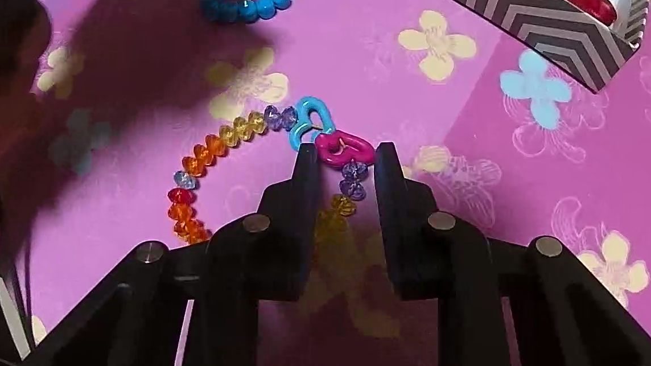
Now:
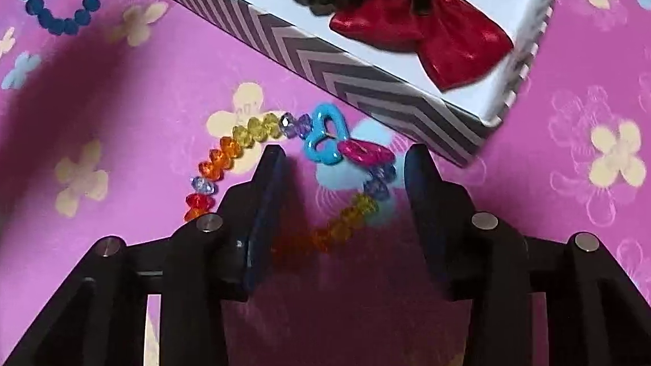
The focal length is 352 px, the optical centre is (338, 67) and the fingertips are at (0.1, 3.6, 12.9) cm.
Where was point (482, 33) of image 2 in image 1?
[600, 1]
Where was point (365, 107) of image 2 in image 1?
[533, 39]
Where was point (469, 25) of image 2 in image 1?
out of view
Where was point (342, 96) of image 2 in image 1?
[515, 29]
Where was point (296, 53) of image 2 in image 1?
out of view
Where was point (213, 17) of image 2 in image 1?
out of view
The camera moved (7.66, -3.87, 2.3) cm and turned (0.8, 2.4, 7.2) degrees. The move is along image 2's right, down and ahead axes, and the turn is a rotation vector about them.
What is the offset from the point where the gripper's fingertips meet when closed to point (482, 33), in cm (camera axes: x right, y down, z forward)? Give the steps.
Same point in image 1: (600, 1)
Lens distortion: too large to triangulate
Depth ≈ 14.4 cm
Right of the camera ≈ 6.3 cm
Down from the camera ≈ -1.5 cm
Offset = (right, down, depth) - fingertips = (6.3, -1.5, 14.4) - (0.1, 3.6, 12.9) = (6.2, -5.1, 1.5) cm
Between the fingers? no
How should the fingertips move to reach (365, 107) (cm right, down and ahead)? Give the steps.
Same point in image 1: (533, 39)
Lens distortion: too large to triangulate
Depth ≈ 13.5 cm
Right of the camera = (x - centre x) * depth / focal length = (365 - 338) * 13.5 / 352 = 1.0 cm
Down from the camera = (y - centre y) * depth / focal length = (107 - 67) * 13.5 / 352 = 1.5 cm
Offset = (right, down, depth) - fingertips = (1.0, 1.5, 13.5) - (0.1, 3.6, 12.9) = (0.9, -2.1, 0.6) cm
Between the fingers? no
